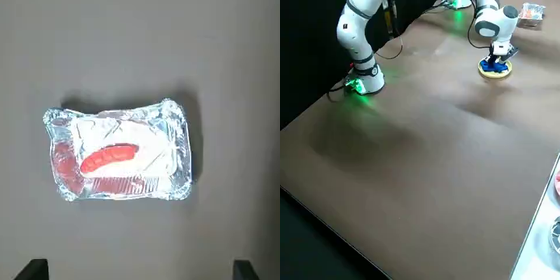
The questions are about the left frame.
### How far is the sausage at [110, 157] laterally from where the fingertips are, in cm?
Left by 8.0 cm.

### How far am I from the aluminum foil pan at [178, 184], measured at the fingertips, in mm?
348 mm.

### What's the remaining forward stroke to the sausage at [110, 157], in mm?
370 mm.

